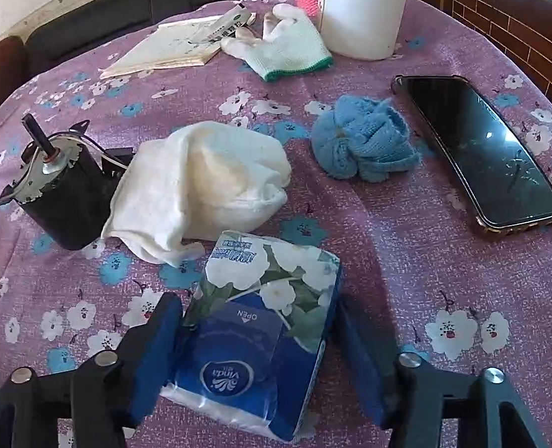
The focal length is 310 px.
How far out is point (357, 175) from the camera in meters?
0.172

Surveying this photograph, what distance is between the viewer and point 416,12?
0.878 ft

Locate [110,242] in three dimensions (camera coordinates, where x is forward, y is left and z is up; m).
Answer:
(0.166, 0.100, -0.012)

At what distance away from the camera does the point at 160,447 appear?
0.096 m

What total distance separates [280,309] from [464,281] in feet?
0.300

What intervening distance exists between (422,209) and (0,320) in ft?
0.906

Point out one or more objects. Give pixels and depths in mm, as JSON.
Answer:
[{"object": "blue-and-white floral tissue pack", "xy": [260, 332], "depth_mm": 102}, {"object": "phone", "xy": [480, 149], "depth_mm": 164}, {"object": "black motor", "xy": [60, 188], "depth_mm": 135}, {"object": "notepad", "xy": [165, 49], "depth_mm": 363}, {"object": "glove", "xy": [289, 49], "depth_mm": 238}, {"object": "blue knitted ball", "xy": [365, 143], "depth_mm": 146}]

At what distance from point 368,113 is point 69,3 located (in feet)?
6.188

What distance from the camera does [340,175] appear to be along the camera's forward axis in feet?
0.519

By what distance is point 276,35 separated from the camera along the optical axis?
25.1 centimetres

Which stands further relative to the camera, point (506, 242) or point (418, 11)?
point (418, 11)

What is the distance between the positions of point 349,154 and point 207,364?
0.391 ft

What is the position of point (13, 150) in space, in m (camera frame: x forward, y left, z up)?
(0.261, 0.315, 0.088)

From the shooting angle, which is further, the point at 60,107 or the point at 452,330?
the point at 60,107

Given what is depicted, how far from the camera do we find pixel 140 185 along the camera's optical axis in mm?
144

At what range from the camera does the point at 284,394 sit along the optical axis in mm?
92

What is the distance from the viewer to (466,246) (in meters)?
0.136

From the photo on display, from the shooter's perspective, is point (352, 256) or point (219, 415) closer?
point (219, 415)
